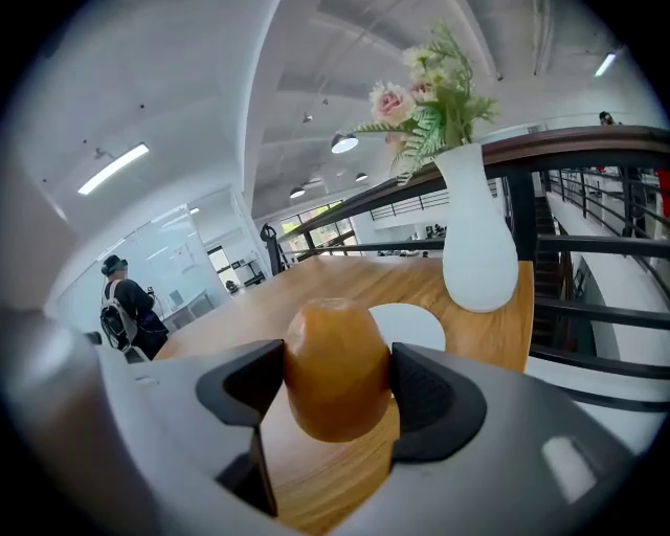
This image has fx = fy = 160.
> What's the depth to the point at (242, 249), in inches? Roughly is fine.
206 in
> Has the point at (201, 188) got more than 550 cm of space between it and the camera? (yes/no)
No
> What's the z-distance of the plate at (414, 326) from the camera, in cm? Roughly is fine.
21 cm
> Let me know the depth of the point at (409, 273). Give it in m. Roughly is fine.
0.37 m
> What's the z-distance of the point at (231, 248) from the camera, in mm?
5077 mm
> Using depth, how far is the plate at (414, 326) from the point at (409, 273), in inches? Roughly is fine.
7 in
